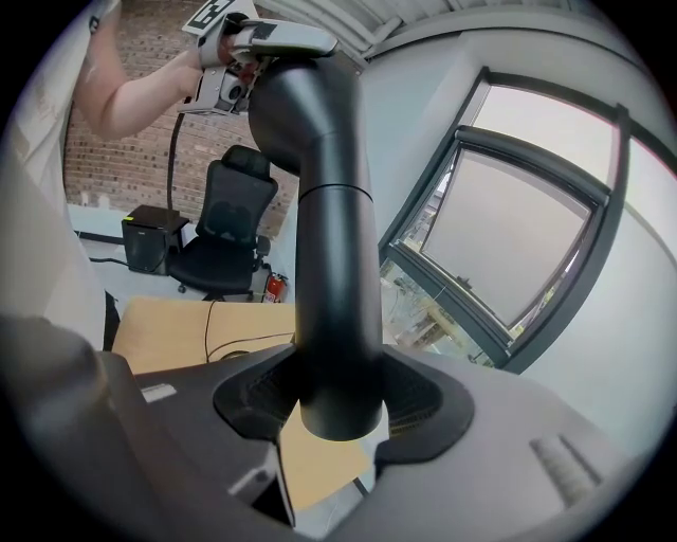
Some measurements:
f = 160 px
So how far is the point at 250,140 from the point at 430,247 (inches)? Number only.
68.3
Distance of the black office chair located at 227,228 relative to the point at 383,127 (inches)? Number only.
49.2
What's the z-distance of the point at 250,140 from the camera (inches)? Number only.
42.1
